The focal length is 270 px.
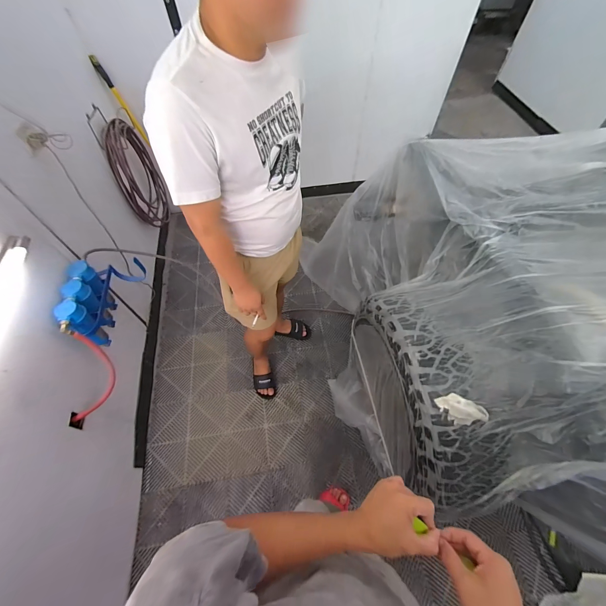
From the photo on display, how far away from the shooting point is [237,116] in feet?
1.963

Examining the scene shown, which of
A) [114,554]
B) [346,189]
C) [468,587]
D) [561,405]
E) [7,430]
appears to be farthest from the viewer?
[346,189]

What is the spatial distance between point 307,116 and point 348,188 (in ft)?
2.261

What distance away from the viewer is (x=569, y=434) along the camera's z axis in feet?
2.187

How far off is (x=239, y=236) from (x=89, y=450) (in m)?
1.014

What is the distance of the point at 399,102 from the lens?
6.630 ft

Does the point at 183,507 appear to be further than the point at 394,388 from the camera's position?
Yes

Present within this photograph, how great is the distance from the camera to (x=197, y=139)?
1.867ft

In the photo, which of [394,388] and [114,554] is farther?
[114,554]

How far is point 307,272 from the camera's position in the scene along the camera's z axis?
2.139 metres

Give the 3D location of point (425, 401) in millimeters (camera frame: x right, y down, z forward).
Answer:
(333, 266, 745)

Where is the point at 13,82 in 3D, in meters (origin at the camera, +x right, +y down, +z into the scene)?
(-1.076, -0.818, 1.019)

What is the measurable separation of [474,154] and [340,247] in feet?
2.540

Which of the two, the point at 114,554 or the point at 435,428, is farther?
the point at 114,554

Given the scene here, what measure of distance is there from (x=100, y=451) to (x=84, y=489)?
129 mm

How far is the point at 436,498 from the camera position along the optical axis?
2.505ft

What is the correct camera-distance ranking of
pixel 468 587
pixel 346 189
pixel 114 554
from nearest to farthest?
1. pixel 468 587
2. pixel 114 554
3. pixel 346 189

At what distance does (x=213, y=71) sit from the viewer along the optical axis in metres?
0.554

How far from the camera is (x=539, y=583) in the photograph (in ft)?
3.692

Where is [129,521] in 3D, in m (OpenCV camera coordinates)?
(-0.759, 0.959, 1.204)

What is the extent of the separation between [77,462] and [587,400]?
5.105ft

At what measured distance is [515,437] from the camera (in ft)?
2.384

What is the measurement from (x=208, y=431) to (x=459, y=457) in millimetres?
1214
